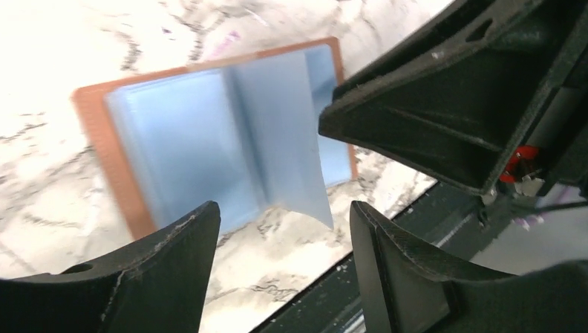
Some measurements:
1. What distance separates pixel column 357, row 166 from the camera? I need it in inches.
10.4 in
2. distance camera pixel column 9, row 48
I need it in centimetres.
14.9 cm
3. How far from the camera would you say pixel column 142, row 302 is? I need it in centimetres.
7.5 cm
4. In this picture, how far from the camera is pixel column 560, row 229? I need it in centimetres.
48.9 cm
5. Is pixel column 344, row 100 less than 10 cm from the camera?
No
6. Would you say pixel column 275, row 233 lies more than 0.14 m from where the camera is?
Yes
